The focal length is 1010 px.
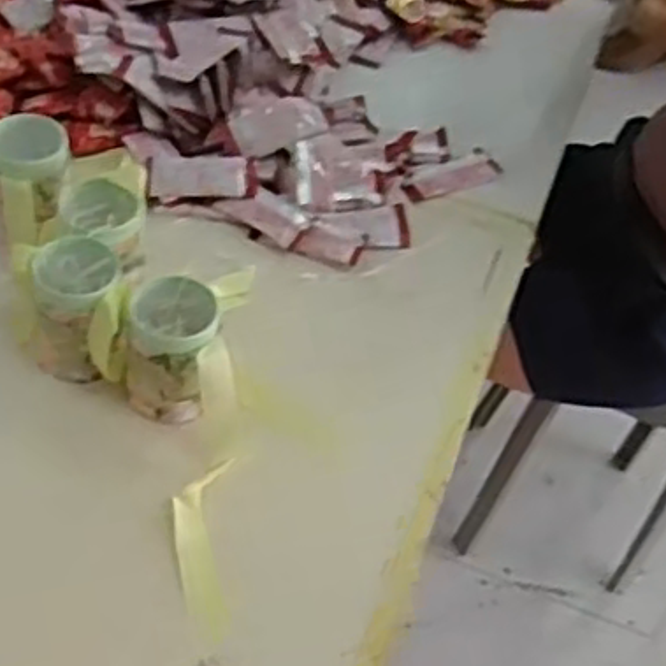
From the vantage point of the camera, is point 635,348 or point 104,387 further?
point 635,348

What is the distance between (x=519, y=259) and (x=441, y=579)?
679 mm

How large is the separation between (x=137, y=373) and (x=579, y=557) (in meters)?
1.003

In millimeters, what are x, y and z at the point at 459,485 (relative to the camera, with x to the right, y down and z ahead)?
(198, 249, 1648)

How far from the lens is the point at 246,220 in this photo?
3.088 feet

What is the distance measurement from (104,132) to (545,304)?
1.701 ft

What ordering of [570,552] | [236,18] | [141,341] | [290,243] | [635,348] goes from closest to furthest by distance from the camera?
1. [141,341]
2. [290,243]
3. [236,18]
4. [635,348]
5. [570,552]

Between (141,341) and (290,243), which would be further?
(290,243)

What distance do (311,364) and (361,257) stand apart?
0.117 meters

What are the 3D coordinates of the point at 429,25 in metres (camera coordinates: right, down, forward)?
(0.099, -0.333, 1.190)

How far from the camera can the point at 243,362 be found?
856mm

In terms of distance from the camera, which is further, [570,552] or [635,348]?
[570,552]

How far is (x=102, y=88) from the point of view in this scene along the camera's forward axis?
0.985m

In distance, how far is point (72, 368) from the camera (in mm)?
784

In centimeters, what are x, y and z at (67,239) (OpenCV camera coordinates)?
(-20.4, -7.1, 76.6)

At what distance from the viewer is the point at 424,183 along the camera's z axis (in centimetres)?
101.4

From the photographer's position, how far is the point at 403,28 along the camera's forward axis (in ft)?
3.886

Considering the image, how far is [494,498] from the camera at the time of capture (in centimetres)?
153.0

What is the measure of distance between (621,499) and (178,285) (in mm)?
1130

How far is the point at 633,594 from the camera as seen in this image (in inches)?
62.35

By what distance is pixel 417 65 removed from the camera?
116.6 cm

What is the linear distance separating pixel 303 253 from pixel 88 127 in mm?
251

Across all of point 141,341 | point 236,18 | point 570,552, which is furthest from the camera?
point 570,552
